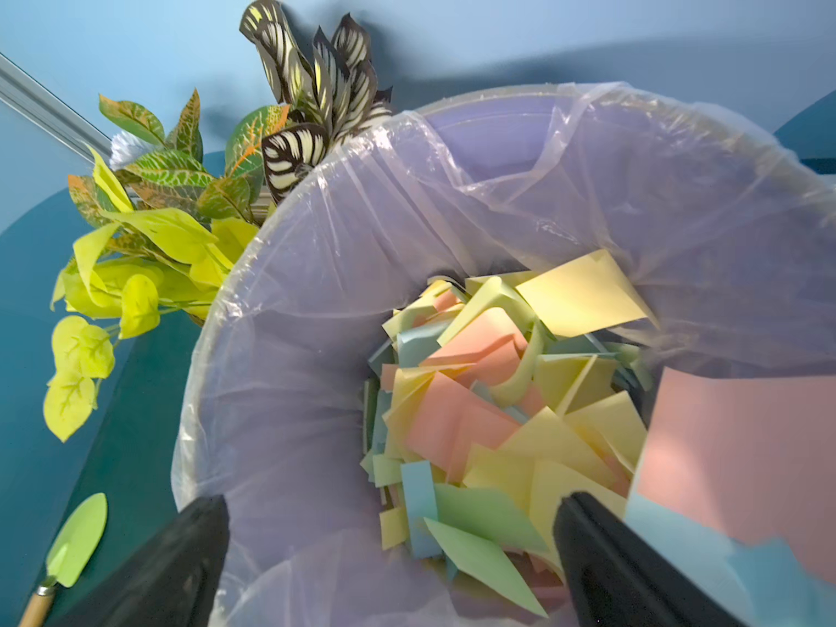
1. What forward distance along the tool axis separates the fingertips from the purple bin located at <314, 286>, in centimeters? Answer in a sentence.
Ignoring sideways offset, the purple bin located at <314, 286> is ahead of the fingertips along the tool axis by 13.7 cm.
2. Gripper-frame vertical error to the purple bin located at <314, 286>, in centimeters? Answer in a sentence.
To bring the jaws onto the purple bin located at <314, 286> vertically in the wrist view, the gripper should travel 0.6 cm up.
3. Teleop check — nudging the hand 3 cm forward, would it still be short of the pink sticky note located at <770, 473>? Write 1 for yes and 0 for no.
0
4. With respect to the gripper, is the purple bin located at <314, 286> located on the left or on the right? Answer in a sentence.
The purple bin located at <314, 286> lies to the gripper's left.
5. Do I correct left or right to get aligned with the pink sticky note located at <770, 473>? Answer in a sentence.
The lateral correction needed for the pink sticky note located at <770, 473> is to the right.
